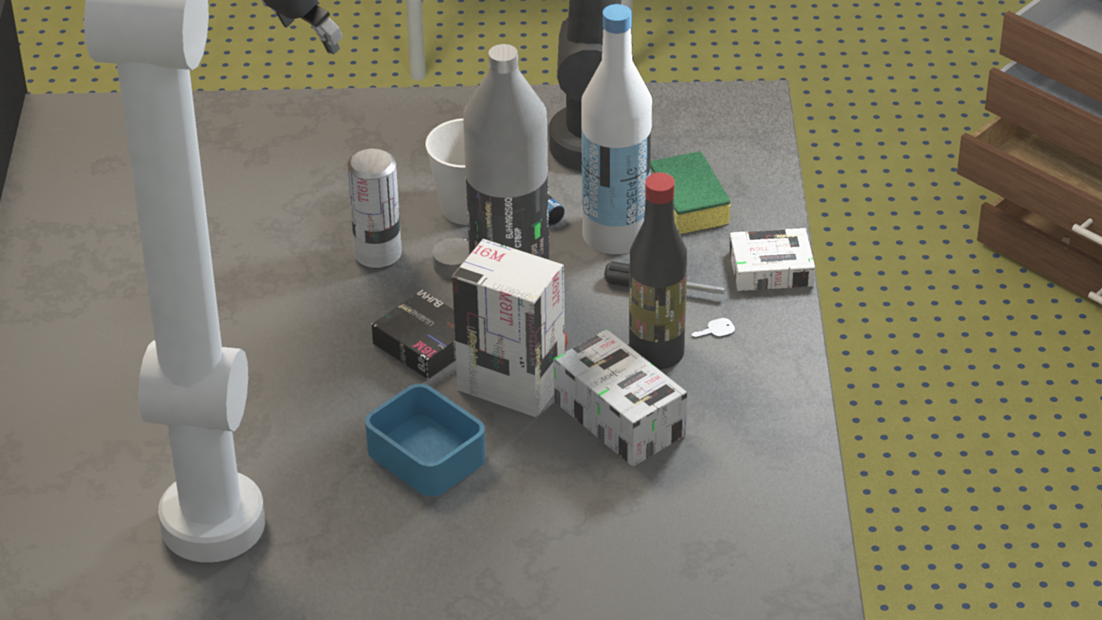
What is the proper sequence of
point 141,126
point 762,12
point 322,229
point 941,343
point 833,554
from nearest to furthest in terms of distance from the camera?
point 141,126, point 833,554, point 322,229, point 941,343, point 762,12

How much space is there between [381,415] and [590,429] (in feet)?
0.714

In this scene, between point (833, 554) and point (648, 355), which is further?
point (648, 355)

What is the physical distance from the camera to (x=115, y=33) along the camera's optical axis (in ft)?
7.093

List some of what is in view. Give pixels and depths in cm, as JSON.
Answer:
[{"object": "tray", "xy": [425, 439], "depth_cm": 267.1}, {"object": "bottle", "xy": [615, 142], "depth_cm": 279.6}]

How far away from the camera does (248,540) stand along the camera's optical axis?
8.358 feet

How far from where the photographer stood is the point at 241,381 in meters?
2.464

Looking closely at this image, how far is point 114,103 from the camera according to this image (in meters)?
3.127

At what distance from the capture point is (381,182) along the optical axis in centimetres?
280.3

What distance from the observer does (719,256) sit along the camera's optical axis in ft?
9.492

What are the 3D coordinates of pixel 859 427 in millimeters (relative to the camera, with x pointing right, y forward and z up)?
(482, 4029, -184)

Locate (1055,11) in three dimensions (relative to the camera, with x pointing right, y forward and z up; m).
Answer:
(0.811, 4.152, 0.481)

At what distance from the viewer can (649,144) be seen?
283.2 cm

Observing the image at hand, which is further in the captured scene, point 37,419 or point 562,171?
point 562,171

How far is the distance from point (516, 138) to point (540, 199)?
99mm

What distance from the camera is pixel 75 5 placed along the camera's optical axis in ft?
16.210

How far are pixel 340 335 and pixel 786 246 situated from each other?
1.651 feet

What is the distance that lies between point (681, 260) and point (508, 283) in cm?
18.8
